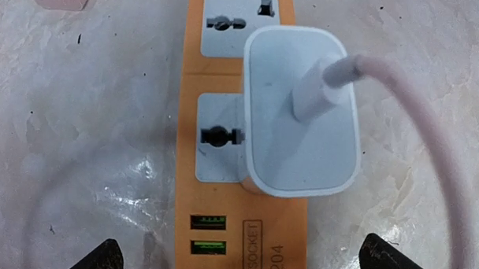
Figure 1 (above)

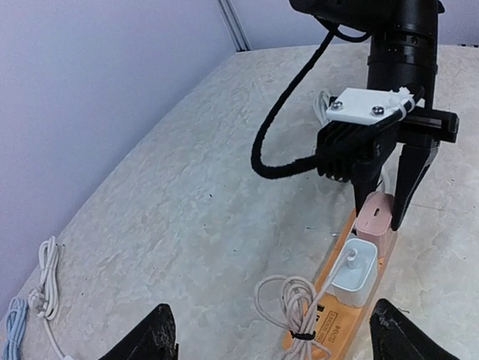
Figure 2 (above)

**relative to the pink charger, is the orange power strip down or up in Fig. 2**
Down.

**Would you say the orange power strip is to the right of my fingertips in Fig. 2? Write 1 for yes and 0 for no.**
1

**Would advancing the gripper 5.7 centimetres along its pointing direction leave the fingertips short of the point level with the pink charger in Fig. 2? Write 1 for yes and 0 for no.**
1

